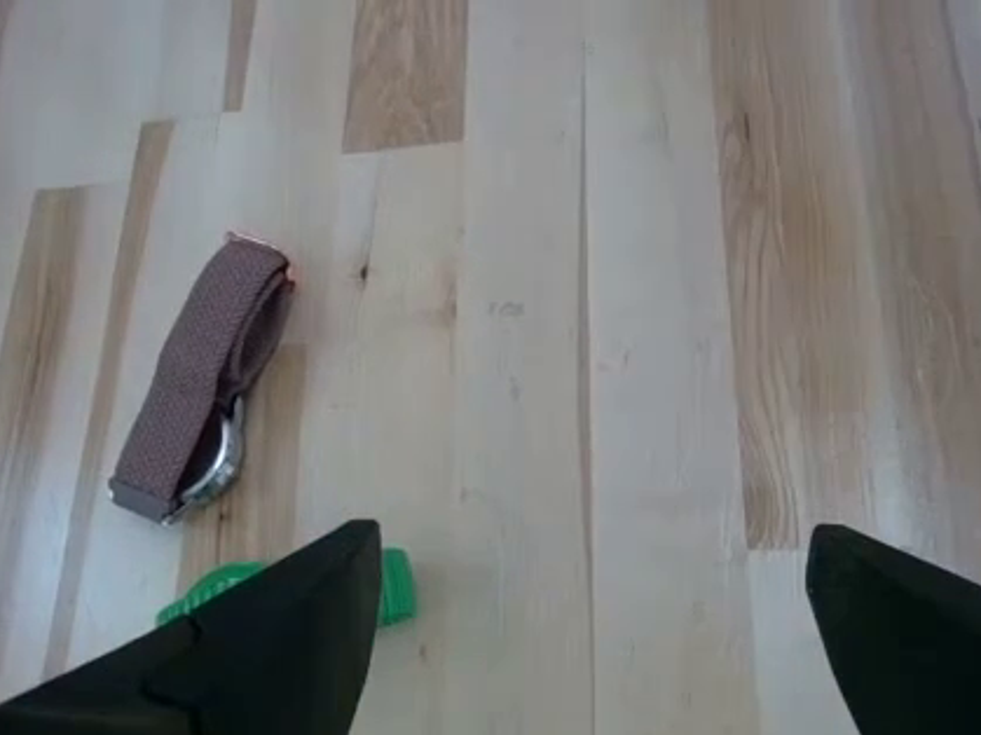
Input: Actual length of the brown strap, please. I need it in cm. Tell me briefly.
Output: Maybe 9.2 cm.
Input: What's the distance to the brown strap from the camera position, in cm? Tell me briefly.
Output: Estimated at 23.9 cm.
